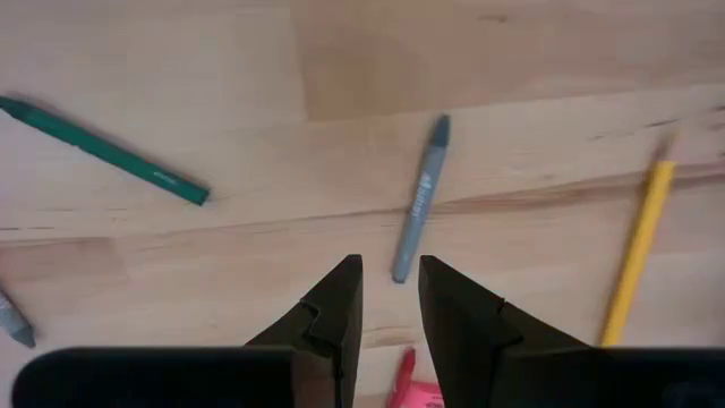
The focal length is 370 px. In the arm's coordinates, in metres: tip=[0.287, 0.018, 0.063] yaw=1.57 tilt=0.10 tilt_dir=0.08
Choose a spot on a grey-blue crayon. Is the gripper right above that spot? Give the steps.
Grey-blue crayon: pixel (434, 158)
Going straight down, the gripper lands at: (380, 176)
Gap right in the picture: about 0.024 m
Gap up in the picture: about 0.010 m
Picture right, in the arm's axes = (cos(yaw), sin(yaw)) = (cos(1.57), sin(1.57)) = (0.001, 1.000)
Picture up, in the arm's axes = (-sin(yaw), cos(yaw)) = (-1.000, 0.001)
Move = gap right * picture right + gap up * picture up = 0.024 * (0.001, 1.000) + 0.010 * (-1.000, 0.001) = (-0.010, 0.024) m
New position = tip + move = (0.287, 0.018) + (-0.010, 0.024) = (0.277, 0.042) m
Distance to move = sqrt((-0.010)^2 + 0.024^2) = 0.026 m
Lined up (within 0.02 m)? 0.026 >= 0.02, so no
